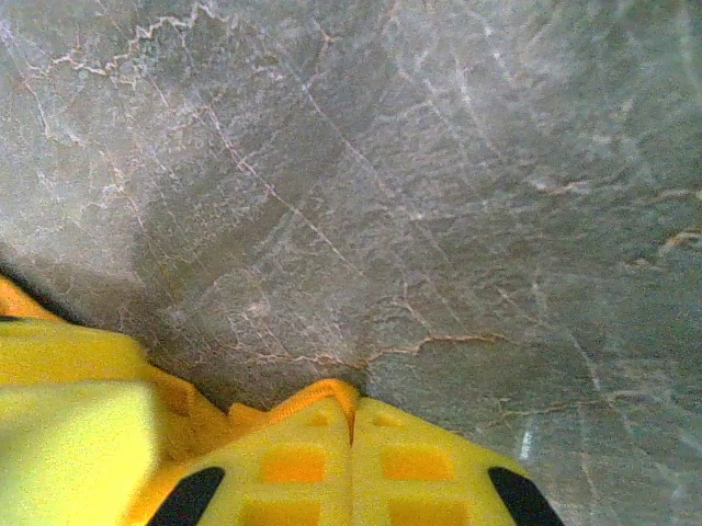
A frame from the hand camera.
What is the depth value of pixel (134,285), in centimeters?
About 11.8 centimeters.
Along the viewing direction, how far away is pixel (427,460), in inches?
About 2.8 inches.
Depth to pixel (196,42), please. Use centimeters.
About 7.1 centimeters.
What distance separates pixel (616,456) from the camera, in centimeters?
About 6.8 centimeters.
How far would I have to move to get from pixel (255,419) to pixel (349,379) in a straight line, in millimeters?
About 37 millimeters.
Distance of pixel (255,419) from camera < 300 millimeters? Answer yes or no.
Yes.
